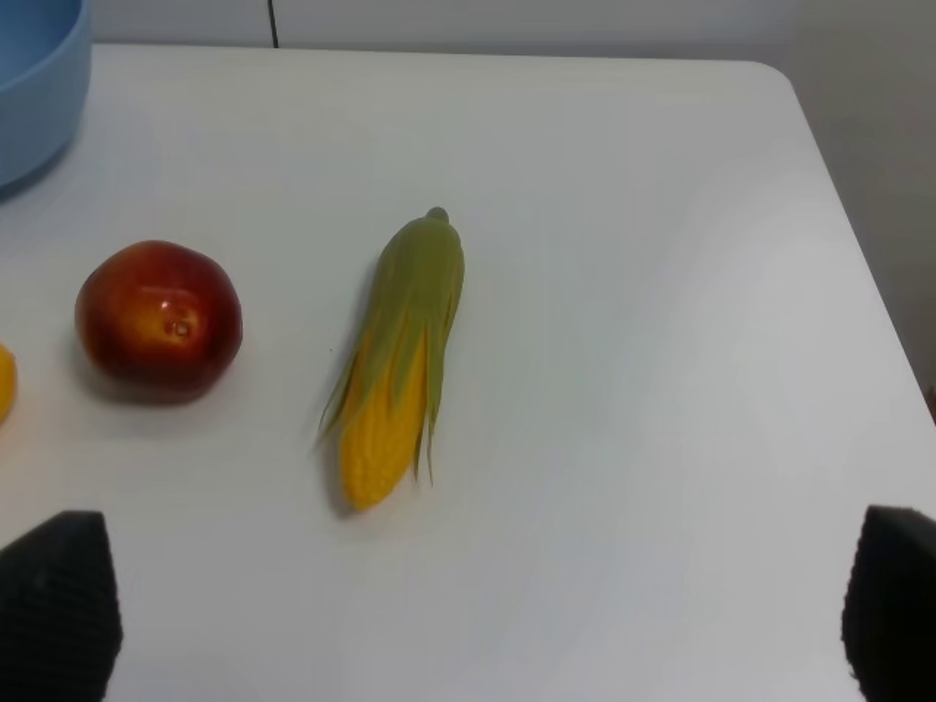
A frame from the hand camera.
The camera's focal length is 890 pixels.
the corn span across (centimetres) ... 4.9
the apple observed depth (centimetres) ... 41.7
